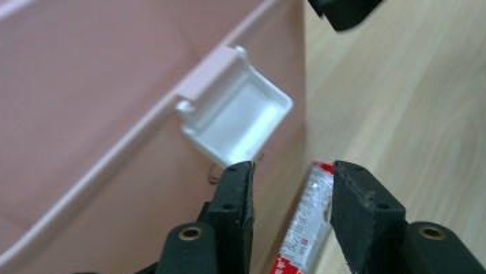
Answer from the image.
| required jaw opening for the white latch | 4.2 centimetres |
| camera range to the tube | 19.2 centimetres |
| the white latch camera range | 13.0 centimetres |
